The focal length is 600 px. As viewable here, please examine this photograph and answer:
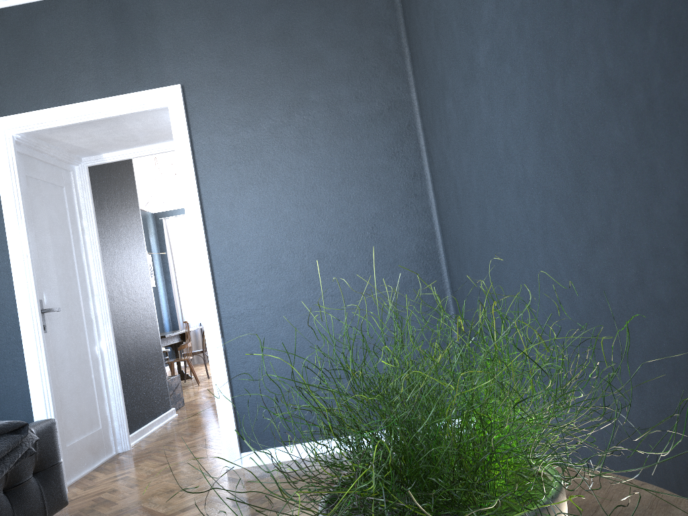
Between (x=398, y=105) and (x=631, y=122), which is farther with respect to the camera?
(x=398, y=105)

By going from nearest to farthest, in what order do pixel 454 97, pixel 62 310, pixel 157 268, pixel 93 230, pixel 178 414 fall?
pixel 454 97 < pixel 62 310 < pixel 93 230 < pixel 178 414 < pixel 157 268

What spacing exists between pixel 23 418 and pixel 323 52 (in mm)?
2805

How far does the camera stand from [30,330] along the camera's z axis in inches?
138

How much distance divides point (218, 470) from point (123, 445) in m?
1.33

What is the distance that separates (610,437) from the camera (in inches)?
50.6

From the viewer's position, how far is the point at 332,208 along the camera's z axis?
11.4ft

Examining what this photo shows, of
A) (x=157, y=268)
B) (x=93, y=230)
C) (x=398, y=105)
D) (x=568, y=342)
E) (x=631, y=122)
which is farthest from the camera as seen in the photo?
(x=157, y=268)

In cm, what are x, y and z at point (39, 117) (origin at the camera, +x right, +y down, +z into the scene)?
(-181, -89, 355)

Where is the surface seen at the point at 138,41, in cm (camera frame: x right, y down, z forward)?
(-123, -136, 357)

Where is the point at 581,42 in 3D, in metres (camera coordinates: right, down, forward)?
(0.43, -0.41, 1.09)

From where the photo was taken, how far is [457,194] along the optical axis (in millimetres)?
2678

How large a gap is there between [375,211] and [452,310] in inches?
28.5

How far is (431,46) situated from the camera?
8.93ft

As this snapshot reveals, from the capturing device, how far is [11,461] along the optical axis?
7.36 feet

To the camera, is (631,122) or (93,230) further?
(93,230)

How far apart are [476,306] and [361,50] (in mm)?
1735

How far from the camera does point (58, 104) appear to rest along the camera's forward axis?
3580 millimetres

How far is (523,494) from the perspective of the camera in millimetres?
496

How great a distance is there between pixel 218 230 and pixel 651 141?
2880mm

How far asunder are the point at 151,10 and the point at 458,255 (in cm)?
235

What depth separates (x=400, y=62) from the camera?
3495mm
